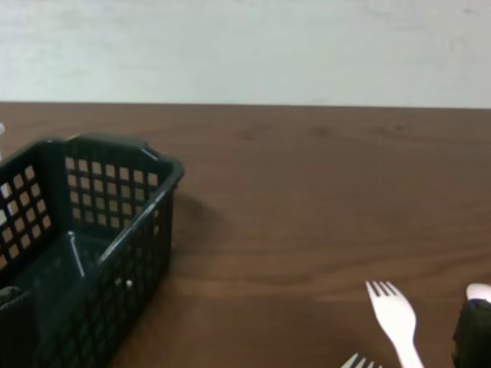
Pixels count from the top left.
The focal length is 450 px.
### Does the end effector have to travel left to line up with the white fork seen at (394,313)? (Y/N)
N

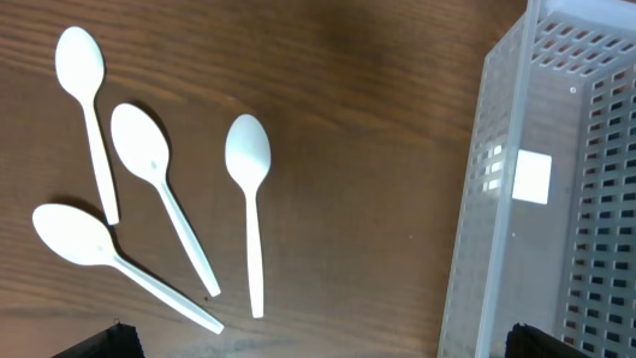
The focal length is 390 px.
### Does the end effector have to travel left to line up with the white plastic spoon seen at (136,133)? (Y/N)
Y

